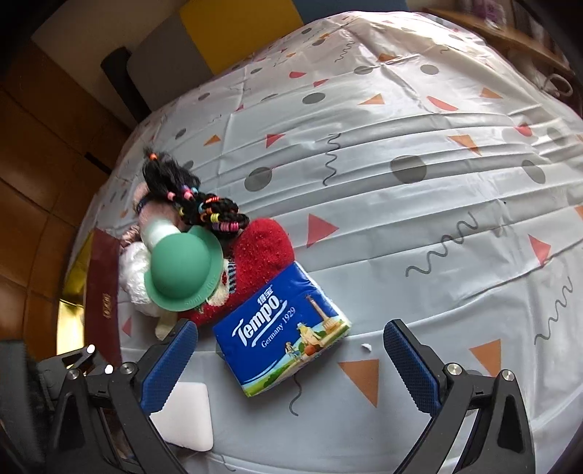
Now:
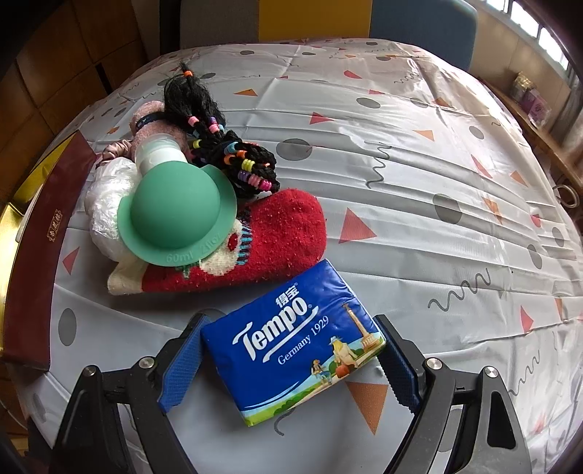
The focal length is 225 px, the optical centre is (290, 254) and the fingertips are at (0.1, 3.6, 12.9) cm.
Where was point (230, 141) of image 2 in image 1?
[199, 202]
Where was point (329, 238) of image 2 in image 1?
[297, 247]
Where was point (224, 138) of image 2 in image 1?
[197, 200]
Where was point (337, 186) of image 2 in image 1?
[298, 197]
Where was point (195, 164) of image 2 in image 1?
[184, 229]
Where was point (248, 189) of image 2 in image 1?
[227, 233]
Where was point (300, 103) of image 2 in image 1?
[256, 130]
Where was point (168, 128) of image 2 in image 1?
[159, 206]
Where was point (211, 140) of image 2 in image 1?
[189, 205]
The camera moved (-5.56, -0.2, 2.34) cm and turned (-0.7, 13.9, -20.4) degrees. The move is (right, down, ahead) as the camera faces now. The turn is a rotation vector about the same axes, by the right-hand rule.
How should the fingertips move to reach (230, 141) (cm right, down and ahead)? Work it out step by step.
Match in image 1: (199, 202)
Lens distortion: large, but it mostly cancels out here
Without the rotation = (199, 202) rotated by (0.7, -13.9, 20.4) degrees = (157, 149)
Shift in x = 157 − 230 = -73 px
Pixels from centre = 157 − 290 = -133 px
Depth = (focal length × move right − pixels from centre × move ahead) / shift = (225 × (-5.56) − (-133) × 2.34) / (-73) = (-1251 − (-311.22)) / (-73) = -939.78 / (-73) = 12.9 cm
Right of the camera ≈ -3.9 cm
Down from the camera ≈ -7.4 cm
Offset = (right, down, depth) − fingertips = (-3.9, -7.4, 12.9) − (0.1, 3.6, 12.9) = (-4.0, -11.0, 0.0) cm
Between the fingers? no
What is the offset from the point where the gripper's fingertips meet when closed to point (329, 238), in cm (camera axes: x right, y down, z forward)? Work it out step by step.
Match in image 1: (297, 247)
Lens distortion: small
Without the rotation = (297, 247) rotated by (0.7, -13.9, 20.4) degrees = (245, 237)
Shift in x = 245 − 329 = -84 px
Pixels from centre = 245 − 290 = -45 px
Depth = (focal length × move right − pixels from centre × move ahead) / shift = (225 × (-5.56) − (-45) × 2.34) / (-84) = (-1251 − (-105.3)) / (-84) = -1145.7 / (-84) = 13.6 cm
Right of the camera = (x − centre x) × depth / focal length = (329 − 290) × 13.6 / 225 = 2.4 cm
Down from the camera = (y − centre y) × depth / focal length = (238 − 254) × 13.6 / 225 = -1.0 cm
Offset = (right, down, depth) − fingertips = (2.4, -1.0, 13.6) − (0.1, 3.6, 12.9) = (2.3, -4.6, 0.7) cm
Between the fingers? no
